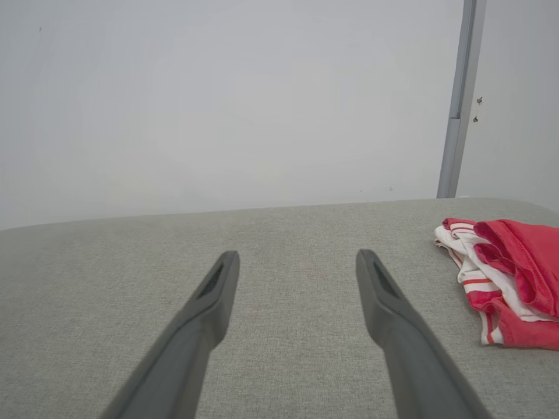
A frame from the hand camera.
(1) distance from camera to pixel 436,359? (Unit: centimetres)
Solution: 6.3 cm
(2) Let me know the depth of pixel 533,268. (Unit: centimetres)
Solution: 21.9 cm
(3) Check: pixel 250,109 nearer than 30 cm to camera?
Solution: No
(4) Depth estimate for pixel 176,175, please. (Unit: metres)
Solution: 0.668 m
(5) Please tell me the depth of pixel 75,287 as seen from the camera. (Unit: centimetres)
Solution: 33.0 cm
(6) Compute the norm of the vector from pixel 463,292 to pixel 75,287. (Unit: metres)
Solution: 0.413 m
